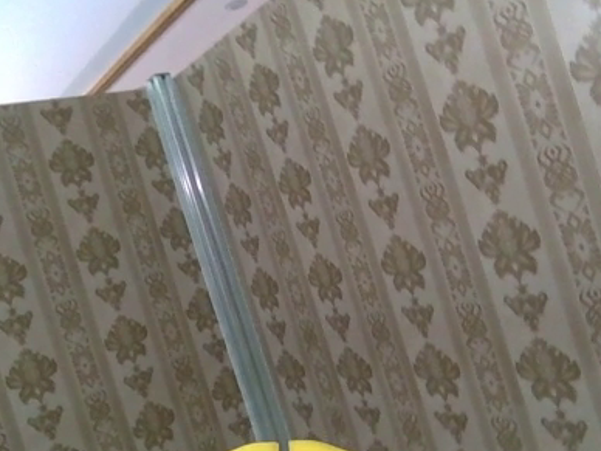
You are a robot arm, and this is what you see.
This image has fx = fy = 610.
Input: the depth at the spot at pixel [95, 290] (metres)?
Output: The depth of the spot at pixel [95, 290] is 0.863 m.
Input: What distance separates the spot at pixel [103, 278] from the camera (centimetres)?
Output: From the viewpoint of this photo, the spot at pixel [103, 278] is 87.2 cm away.
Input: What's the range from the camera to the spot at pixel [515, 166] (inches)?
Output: Along the camera's viewing axis, the spot at pixel [515, 166] is 23.2 in out.
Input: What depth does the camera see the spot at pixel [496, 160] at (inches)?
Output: Measured from the camera, the spot at pixel [496, 160] is 23.7 in away.
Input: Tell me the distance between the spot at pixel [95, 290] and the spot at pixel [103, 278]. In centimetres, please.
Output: The real-world distance between the spot at pixel [95, 290] and the spot at pixel [103, 278] is approximately 2.1 cm.
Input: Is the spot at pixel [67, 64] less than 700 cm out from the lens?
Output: Yes.
